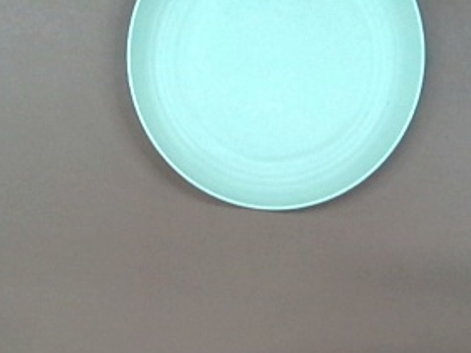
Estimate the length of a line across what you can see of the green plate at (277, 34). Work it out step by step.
Physical size ≈ 22.4 cm
Edges: (128, 54), (424, 54)
Apparent size = 424 − 128 = 296 px
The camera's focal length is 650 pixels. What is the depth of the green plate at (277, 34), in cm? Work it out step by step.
Depth = focal length × physical size ÷ apparent size = 650 × 22.4 ÷ 296 = 49.2 cm
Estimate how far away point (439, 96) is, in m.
0.518
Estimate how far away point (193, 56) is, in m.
0.505
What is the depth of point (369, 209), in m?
0.541
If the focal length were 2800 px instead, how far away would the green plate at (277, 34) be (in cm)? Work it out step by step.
Depth = focal length × physical size ÷ apparent size = 2800 × 22.4 ÷ 296 = 211.9 cm
